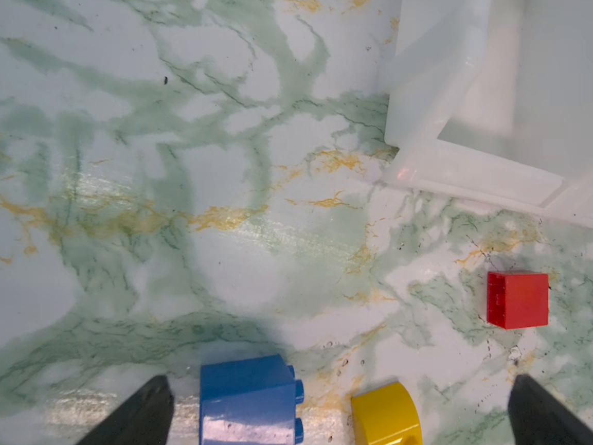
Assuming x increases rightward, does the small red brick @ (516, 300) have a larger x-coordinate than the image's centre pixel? yes
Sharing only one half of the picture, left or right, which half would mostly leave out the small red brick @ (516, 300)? left
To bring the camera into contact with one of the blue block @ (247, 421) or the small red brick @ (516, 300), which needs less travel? the blue block
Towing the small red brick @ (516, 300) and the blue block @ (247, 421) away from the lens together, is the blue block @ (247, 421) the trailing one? yes
